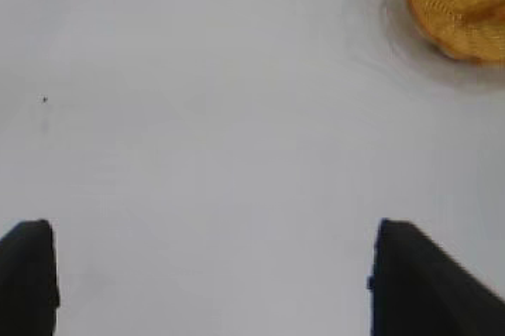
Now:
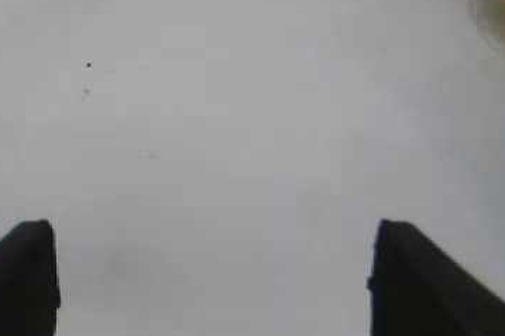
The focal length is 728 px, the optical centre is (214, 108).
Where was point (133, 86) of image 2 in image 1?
[91, 117]
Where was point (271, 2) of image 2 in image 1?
[208, 21]
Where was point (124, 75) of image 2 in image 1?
[82, 106]
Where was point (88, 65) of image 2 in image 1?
[48, 98]
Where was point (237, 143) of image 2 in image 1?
[186, 166]
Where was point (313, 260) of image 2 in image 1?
[253, 268]
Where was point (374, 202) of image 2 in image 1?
[301, 212]
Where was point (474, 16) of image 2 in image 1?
[386, 25]
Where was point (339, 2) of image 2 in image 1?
[268, 18]
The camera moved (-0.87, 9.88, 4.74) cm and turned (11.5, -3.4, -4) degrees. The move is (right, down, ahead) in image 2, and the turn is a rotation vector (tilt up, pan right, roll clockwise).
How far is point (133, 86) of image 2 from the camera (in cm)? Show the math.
Match in image 1: (91, 117)
Lens distortion: small
Without the rotation = (91, 117) rotated by (-11.5, 3.4, 4) degrees = (127, 257)
Parallax in y = 257 − 86 = 171 px
Pixels from centre = 257 − 108 = 149 px
Depth = (focal length × move down − pixels from centre × move ahead) ÷ parallax = (728 × 9.88 − 149 × 4.74) ÷ 171 = (7192.64 − 706.26) ÷ 171 = 6486.38 ÷ 171 = 37.9 cm
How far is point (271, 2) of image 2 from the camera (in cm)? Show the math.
Match in image 1: (208, 21)
Lens distortion: small
Without the rotation = (208, 21) rotated by (-11.5, 3.4, 4) degrees = (252, 169)
Parallax in y = 169 − 2 = 167 px
Pixels from centre = 169 − 108 = 61 px
Depth = (focal length × move down − pixels from centre × move ahead) ÷ parallax = (728 × 9.88 − 61 × 4.74) ÷ 167 = (7192.64 − 289.14) ÷ 167 = 6903.5 ÷ 167 = 41.3 cm
